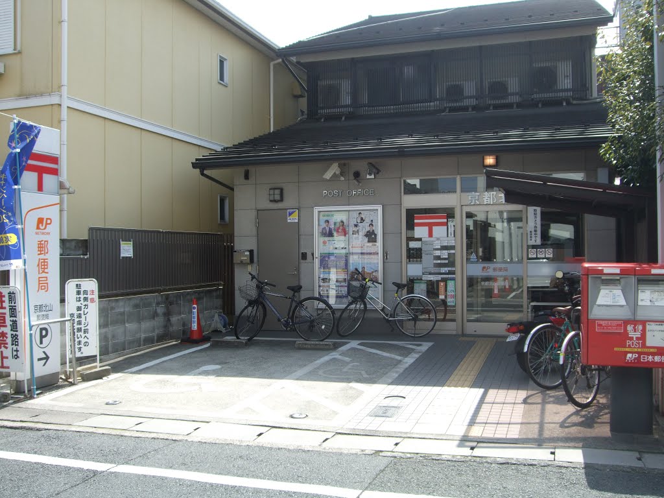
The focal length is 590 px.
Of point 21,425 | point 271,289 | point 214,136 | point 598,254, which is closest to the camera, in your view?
point 21,425

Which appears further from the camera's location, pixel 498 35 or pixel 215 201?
pixel 215 201

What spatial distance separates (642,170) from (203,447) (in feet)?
20.1

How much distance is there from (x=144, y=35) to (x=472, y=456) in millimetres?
11023

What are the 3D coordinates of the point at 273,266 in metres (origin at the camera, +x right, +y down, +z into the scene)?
(-1.21, 0.37, 12.26)

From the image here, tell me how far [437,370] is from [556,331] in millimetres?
1938

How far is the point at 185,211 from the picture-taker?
13.8 metres

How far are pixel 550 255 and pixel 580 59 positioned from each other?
4.68 meters

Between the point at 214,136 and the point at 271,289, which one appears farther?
the point at 214,136

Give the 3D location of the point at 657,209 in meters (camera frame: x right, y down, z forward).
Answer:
(3.44, -0.42, 6.21)

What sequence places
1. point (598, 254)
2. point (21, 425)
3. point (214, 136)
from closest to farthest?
1. point (21, 425)
2. point (598, 254)
3. point (214, 136)

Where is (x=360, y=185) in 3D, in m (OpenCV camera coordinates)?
(0.56, -1.27, 11.71)

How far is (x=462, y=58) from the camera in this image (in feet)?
42.9

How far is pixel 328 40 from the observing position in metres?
14.2

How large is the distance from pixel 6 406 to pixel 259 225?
6.16 m

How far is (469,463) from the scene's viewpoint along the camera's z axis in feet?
16.7

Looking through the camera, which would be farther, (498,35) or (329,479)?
(498,35)

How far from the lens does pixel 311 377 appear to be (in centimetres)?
834

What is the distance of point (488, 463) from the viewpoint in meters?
5.08

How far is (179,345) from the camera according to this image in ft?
36.6

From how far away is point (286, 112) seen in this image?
18.3 metres

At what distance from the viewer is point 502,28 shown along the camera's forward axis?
12.2 metres

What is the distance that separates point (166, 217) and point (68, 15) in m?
4.52
